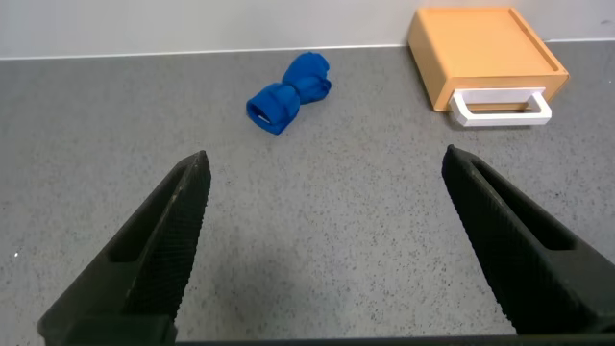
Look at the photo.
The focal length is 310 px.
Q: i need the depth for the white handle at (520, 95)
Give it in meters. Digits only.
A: 0.51
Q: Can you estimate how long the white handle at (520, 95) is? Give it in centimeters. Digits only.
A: 15
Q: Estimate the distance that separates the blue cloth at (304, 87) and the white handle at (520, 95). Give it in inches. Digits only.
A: 14
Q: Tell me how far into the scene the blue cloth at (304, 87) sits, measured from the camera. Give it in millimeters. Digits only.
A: 533
